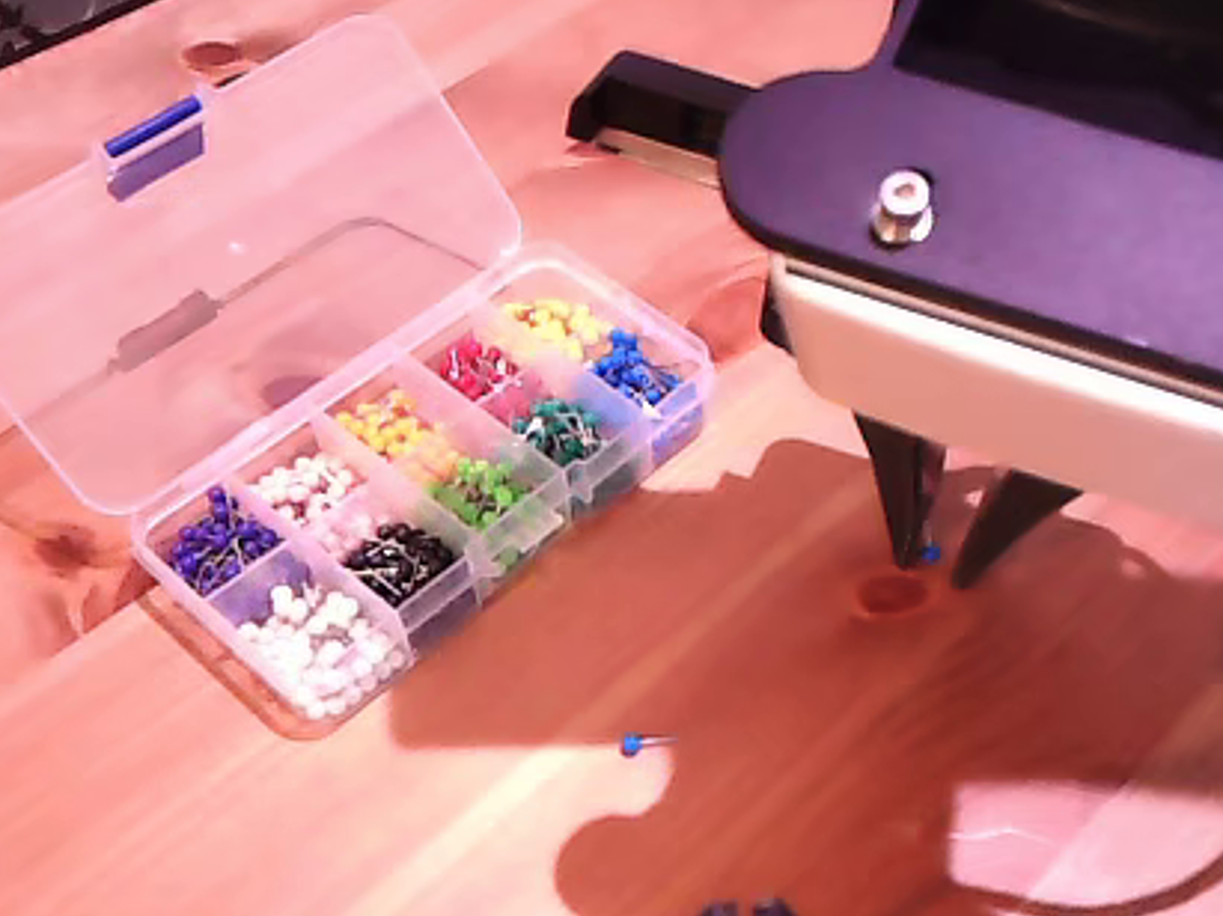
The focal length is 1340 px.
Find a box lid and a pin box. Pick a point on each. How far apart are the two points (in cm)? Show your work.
Box lid: pixel (147, 307), depth: about 33.6 cm
Pin box: pixel (266, 263), depth: about 36.0 cm
Difference in the image plane: about 2.8 cm
Depth difference = 36.0 - 33.6 = 2.4 cm
Total distance = sqrt(difference in the image plane^2 + depth difference^2) = sqrt(2.8^2 + 2.4^2) = 3.7 cm
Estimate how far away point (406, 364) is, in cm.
32.2
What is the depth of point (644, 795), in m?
0.275
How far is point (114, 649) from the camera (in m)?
0.295
